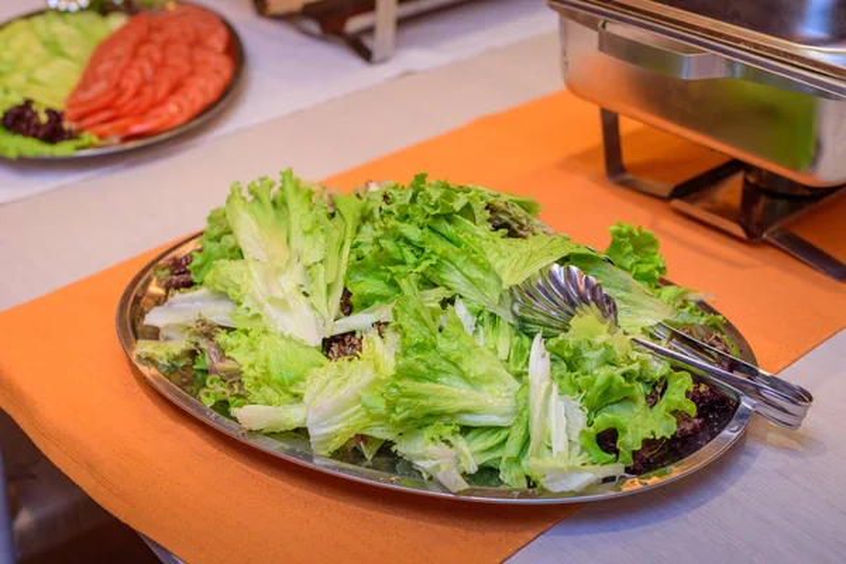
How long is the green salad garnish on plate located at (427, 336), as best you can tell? 0.390 m
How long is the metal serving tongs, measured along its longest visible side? 0.209 m
